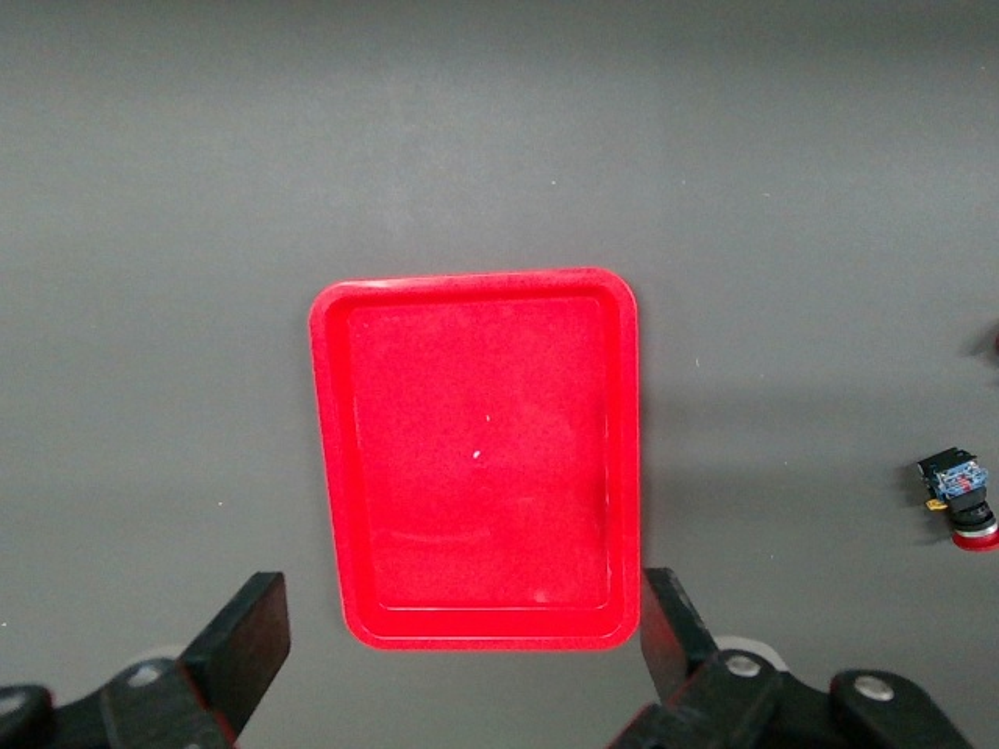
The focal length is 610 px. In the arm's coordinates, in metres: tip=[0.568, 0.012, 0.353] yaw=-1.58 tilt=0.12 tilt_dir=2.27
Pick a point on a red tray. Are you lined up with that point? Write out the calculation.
Red tray: at (479, 394)
Where the gripper would land: (529, 385)
Offset right in the image ≈ -0.043 m
Offset up in the image ≈ -0.008 m
Image right, in the arm's axes = (cos(yaw), sin(yaw)) = (cos(-1.58), sin(-1.58)) = (-0.009, -1.000)
Image up, in the arm's axes = (-sin(yaw), cos(yaw)) = (1.000, -0.009)
Move = offset right · image right + offset up · image up = -0.043 · (-0.009, -1.000) + (-0.008) · (1.000, -0.009) = (-0.008, 0.043) m
Goal = tip + move = (0.568, 0.012) + (-0.008, 0.043) = (0.560, 0.055) m
Distance to move = √((-0.008)² + 0.043²) = 0.044 m
Lined up (within 0.02 m)? 0.044 ≥ 0.02, so no
